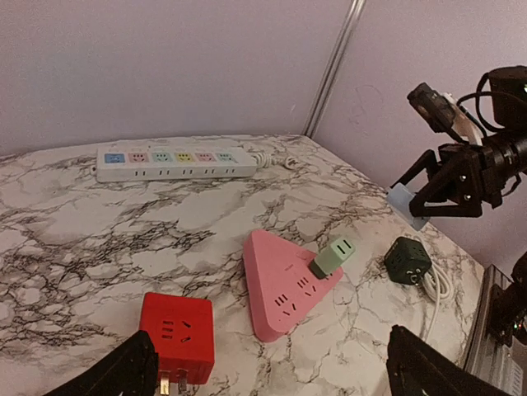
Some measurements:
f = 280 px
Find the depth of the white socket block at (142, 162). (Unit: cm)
42.4 cm
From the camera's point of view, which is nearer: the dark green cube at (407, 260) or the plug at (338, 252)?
The plug
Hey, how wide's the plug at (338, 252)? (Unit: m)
0.028 m
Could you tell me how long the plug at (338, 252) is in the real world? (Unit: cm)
5.6 cm
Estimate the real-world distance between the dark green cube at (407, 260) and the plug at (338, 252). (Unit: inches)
6.5 in
